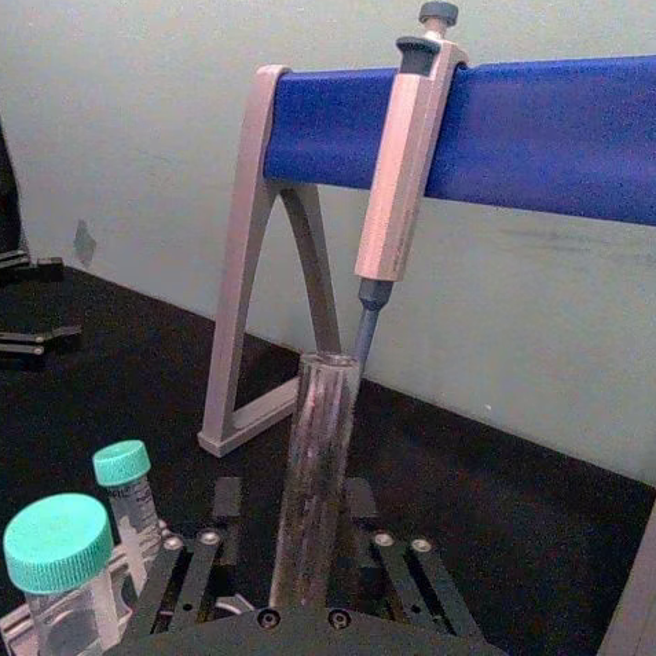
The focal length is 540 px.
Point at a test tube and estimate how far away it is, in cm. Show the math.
Pixel: (328, 374)
Edge pixels: (284, 477), (342, 484)
Span in the image = sqrt((342 - 284)**2 + (484 - 477)**2) = 58 px
True span ~ 1.8 cm
Depth = focal length * true span / span in the image = 540 * 1.8 / 58 = 16.8 cm
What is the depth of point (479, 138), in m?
0.268
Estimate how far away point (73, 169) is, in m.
0.786
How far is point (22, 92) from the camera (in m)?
0.810
